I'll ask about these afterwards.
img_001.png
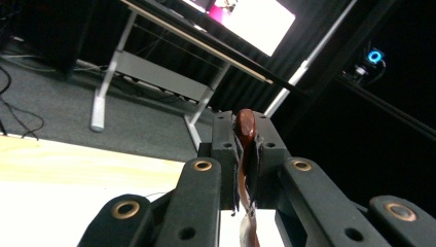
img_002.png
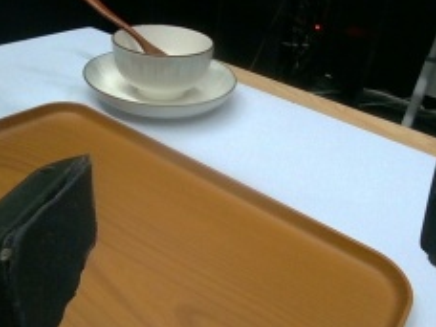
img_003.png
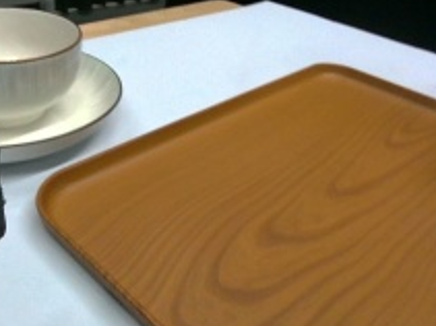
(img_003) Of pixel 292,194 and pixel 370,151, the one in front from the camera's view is pixel 292,194.
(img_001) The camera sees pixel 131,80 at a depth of 1999 mm.
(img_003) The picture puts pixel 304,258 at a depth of 262 mm.
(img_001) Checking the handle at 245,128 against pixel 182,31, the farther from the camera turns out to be pixel 182,31.
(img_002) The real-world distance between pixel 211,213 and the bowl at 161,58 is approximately 182 mm.
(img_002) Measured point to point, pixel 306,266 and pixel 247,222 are 57 mm apart.
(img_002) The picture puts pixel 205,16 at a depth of 1741 mm.
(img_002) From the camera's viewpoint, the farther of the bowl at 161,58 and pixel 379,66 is pixel 379,66.
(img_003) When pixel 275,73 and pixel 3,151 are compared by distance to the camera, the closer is pixel 3,151.
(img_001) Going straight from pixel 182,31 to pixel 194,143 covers 908 mm.
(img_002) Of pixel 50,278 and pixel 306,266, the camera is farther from pixel 306,266.
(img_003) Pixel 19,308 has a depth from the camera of 206 mm.
